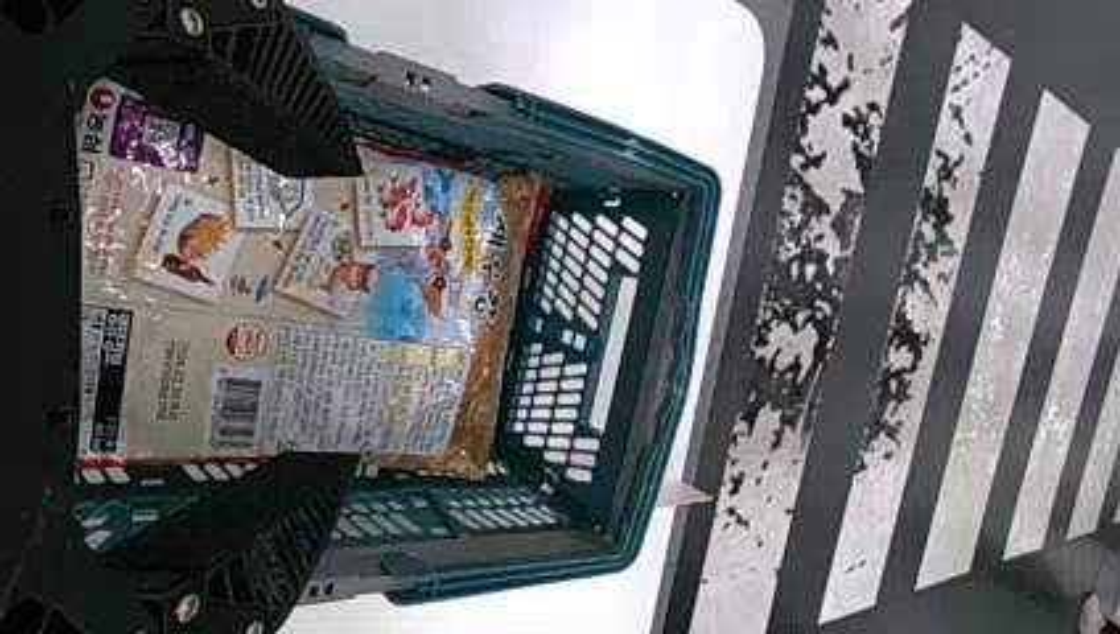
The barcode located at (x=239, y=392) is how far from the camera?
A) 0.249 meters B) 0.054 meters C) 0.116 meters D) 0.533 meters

A) 0.249 meters

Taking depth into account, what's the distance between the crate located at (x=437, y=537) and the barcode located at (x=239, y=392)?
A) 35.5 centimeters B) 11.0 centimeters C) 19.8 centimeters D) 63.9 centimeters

B) 11.0 centimeters

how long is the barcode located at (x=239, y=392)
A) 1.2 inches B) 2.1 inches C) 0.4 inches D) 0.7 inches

A) 1.2 inches

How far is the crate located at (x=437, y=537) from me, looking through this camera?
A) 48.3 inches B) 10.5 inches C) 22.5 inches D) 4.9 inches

B) 10.5 inches

